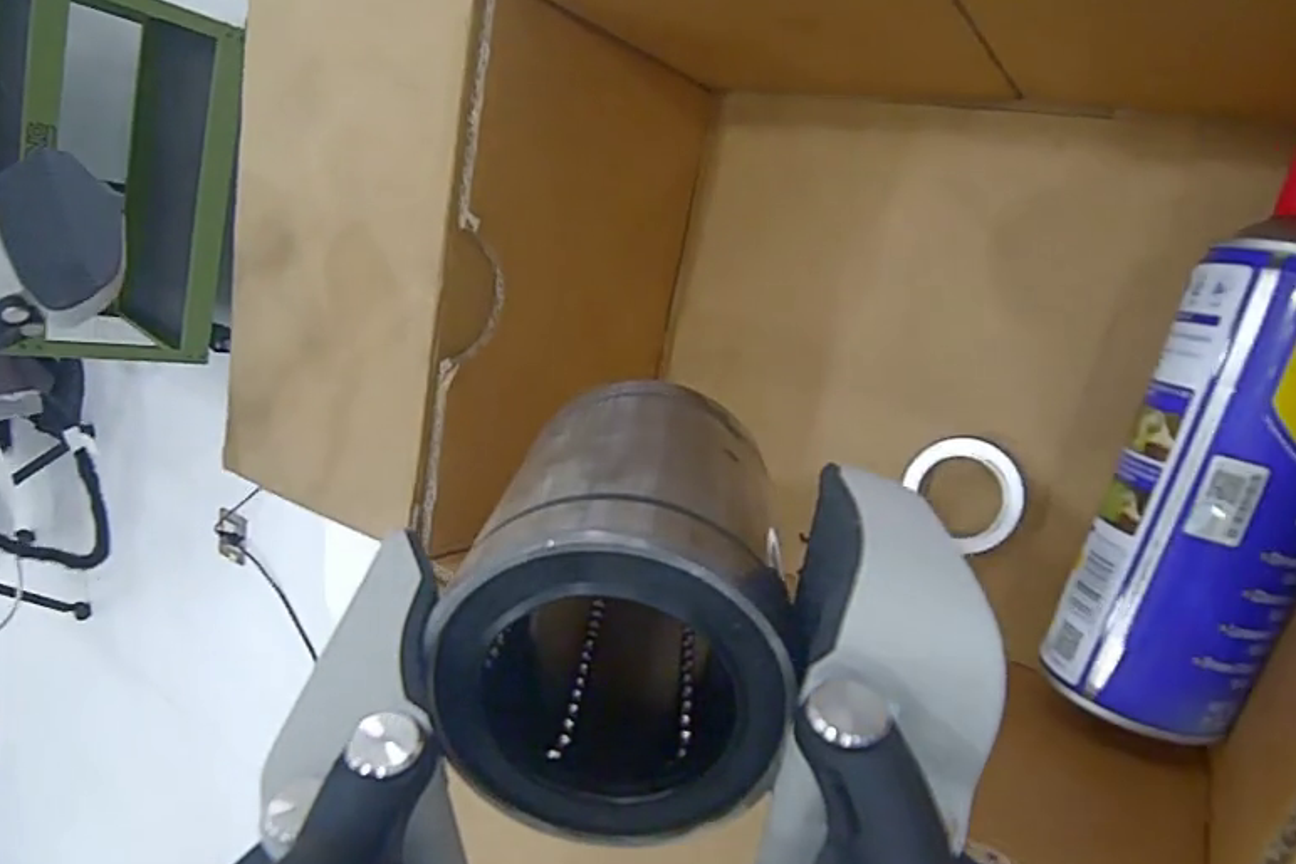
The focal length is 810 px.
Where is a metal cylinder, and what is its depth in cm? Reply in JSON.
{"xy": [613, 651], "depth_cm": 12.5}
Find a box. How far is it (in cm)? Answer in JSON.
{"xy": [851, 84], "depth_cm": 32.7}
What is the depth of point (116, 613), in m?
2.372
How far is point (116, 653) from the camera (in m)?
2.407
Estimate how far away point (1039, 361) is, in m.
0.320
